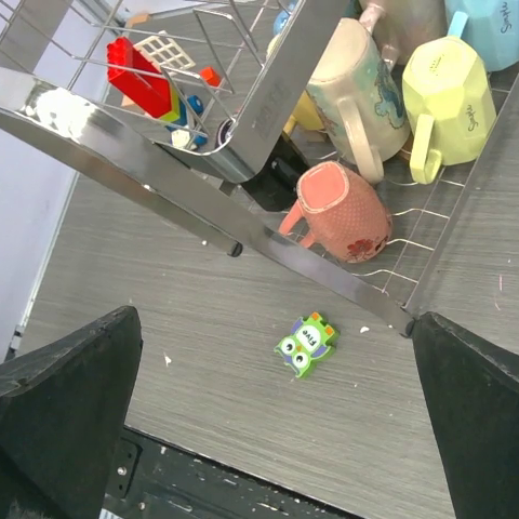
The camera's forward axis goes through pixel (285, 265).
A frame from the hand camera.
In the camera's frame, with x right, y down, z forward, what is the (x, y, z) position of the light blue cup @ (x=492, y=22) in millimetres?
(200, -234, 446)

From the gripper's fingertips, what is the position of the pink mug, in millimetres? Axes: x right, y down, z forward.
(57, -68, 286)

